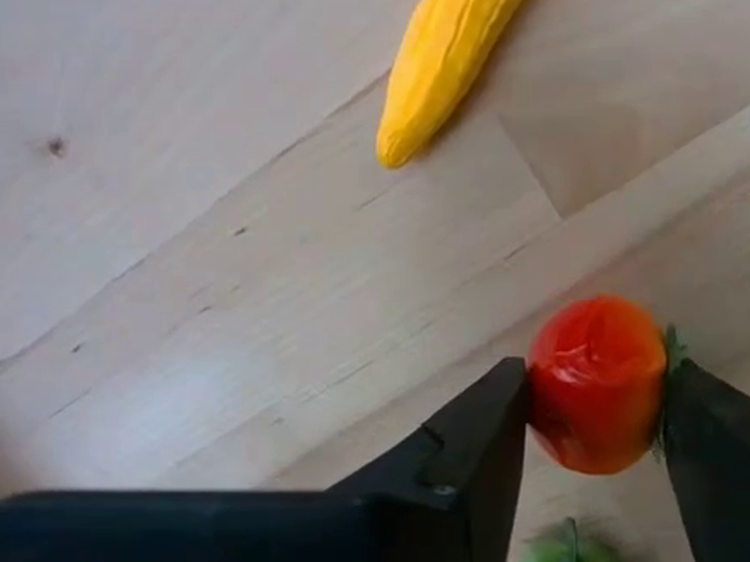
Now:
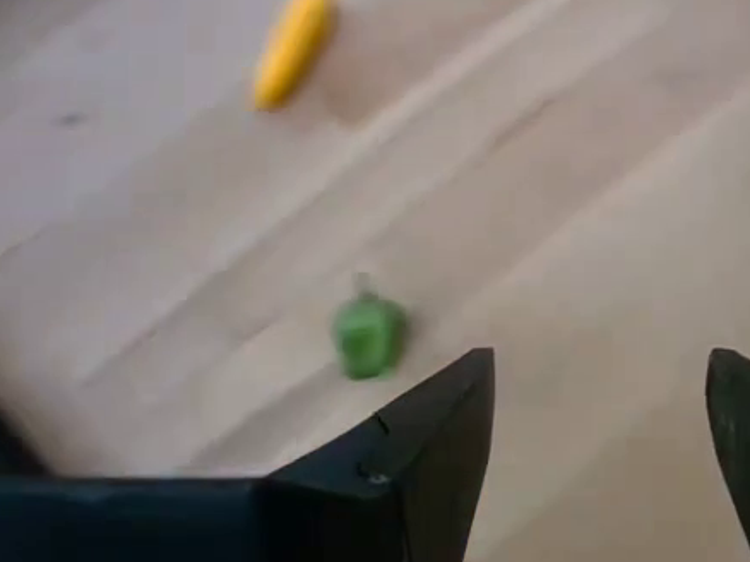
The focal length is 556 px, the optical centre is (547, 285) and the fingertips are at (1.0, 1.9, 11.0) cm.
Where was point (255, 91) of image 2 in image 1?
[386, 144]
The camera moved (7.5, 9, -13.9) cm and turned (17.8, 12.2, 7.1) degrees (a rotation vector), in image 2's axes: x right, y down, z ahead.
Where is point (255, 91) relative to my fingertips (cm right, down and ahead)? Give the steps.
In image 1: (386, 144)
Lens distortion: small
With the camera's turn undone = (386, 144) rotated by (-17.8, -12.2, -7.1) degrees = (246, 345)
Parallax in y = 345 - 91 = 254 px
Pixels from centre = 345 - 285 = 60 px
Depth = (focal length * move down - pixels from centre * move ahead) / parallax = (556 * 9 - 60 * (-13.9)) / 254 = (5004 - (-834)) / 254 = 5838 / 254 = 23.0 cm
Right of the camera = (x - centre x) * depth / focal length = (255 - 547) * 23.0 / 556 = -12.1 cm
Down from the camera = (y - centre y) * depth / focal length = (91 - 285) * 23.0 / 556 = -8.0 cm
Offset = (right, down, depth) - fingertips = (-12.1, -8.0, 23.0) - (1.0, 1.9, 11.0) = (-13.1, -9.9, 12.0) cm
Would closing now pinch that exact spot? no
